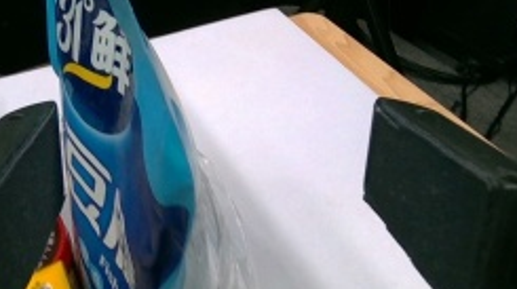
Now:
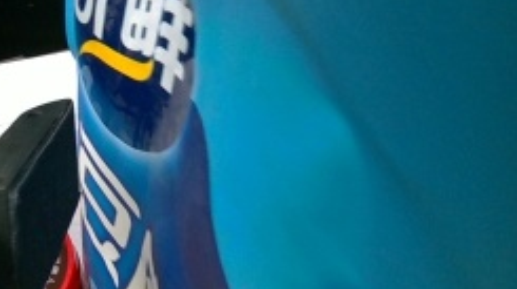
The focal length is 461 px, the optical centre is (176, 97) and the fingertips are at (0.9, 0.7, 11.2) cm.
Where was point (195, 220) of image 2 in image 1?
[140, 174]
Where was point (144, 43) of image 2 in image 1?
[105, 64]
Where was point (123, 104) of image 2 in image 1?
[94, 105]
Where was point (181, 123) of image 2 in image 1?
[130, 114]
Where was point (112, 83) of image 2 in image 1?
[87, 91]
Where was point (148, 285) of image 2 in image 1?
[119, 227]
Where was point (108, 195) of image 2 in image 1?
[89, 170]
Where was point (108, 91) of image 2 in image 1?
[84, 97]
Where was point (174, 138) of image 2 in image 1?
[126, 124]
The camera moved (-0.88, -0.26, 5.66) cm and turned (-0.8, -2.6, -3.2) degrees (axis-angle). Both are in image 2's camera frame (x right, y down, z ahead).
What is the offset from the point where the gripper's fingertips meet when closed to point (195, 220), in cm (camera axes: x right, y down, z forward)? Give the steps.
In image 1: (140, 174)
Lens distortion: small
Without the rotation = (140, 174) rotated by (0.8, 2.6, 3.2) degrees = (157, 166)
Shift in y = 166 - 220 = -54 px
Pixels from centre = 166 - 97 = 69 px
Depth = (focal length × move down - pixels from centre × move ahead) / shift = (461 × (-0.26) - 69 × 5.66) / (-54) = (-119.86 - 390.54) / (-54) = -510.4 / (-54) = 9.5 cm
Right of the camera = (x - centre x) × depth / focal length = (195 - 176) × 9.5 / 461 = 0.4 cm
Down from the camera = (y - centre y) × depth / focal length = (220 - 97) × 9.5 / 461 = 2.5 cm
From the fingertips = (right, down, depth) - fingertips = (0.4, 2.5, 9.5) - (0.9, 0.7, 11.2) = (-0.5, 1.8, -1.7) cm
Would the fingertips close on that exact spot? maybe
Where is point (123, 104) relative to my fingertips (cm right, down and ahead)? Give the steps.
In image 1: (94, 105)
Lens distortion: small
Without the rotation = (94, 105) rotated by (0.8, 2.6, 3.2) degrees = (115, 95)
Shift in y = 95 - 104 = -9 px, too small to triangulate
Depth ≈ 10.9 cm
Right of the camera = (x - centre x) × depth / focal length = (123 - 176) × 10.9 / 461 = -1.3 cm
Down from the camera = (y - centre y) × depth / focal length = (104 - 97) × 10.9 / 461 = 0.2 cm
From the fingertips = (right, down, depth) - fingertips = (-1.3, 0.2, 10.9) - (0.9, 0.7, 11.2) = (-2.2, -0.5, -0.3) cm
Would the fingertips close on that exact spot? maybe
